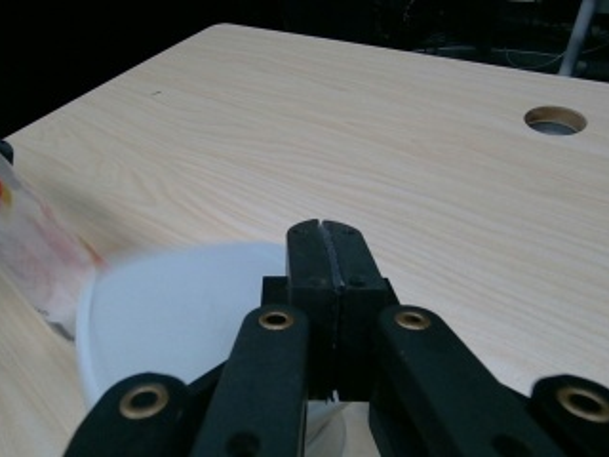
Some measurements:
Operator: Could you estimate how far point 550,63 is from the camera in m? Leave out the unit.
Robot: 1.60
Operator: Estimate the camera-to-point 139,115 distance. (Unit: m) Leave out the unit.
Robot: 0.50
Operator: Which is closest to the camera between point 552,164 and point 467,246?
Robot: point 467,246
